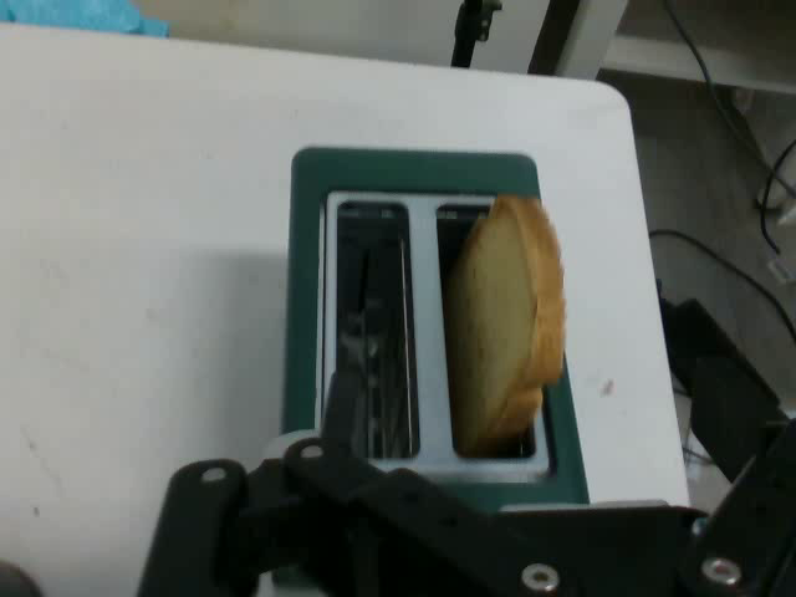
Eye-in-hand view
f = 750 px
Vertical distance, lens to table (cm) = 47.7
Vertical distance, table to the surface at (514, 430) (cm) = 16.6
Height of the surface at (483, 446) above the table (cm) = 14.8
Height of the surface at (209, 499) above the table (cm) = 35.2
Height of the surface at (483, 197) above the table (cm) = 17.0
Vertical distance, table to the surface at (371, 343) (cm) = 7.4
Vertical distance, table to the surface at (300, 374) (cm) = 16.6
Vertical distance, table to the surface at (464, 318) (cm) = 13.9
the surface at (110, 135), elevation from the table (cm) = 0.0
